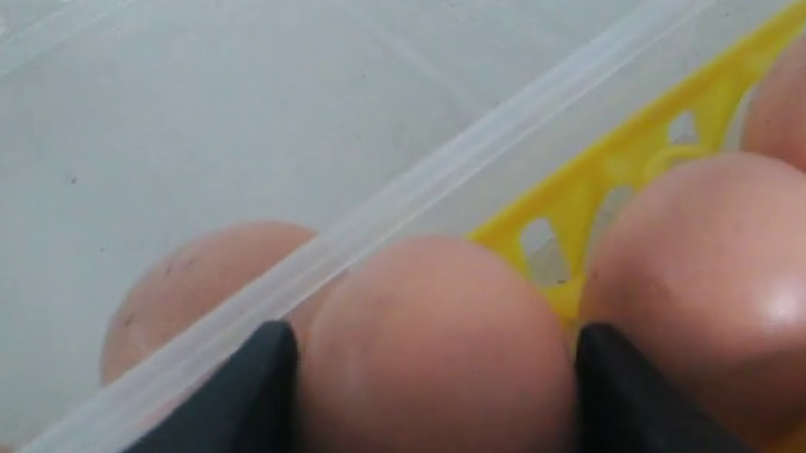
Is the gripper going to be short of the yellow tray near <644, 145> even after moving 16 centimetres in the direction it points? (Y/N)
N
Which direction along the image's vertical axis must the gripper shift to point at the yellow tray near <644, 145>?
Up
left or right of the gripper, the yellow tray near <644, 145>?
Right
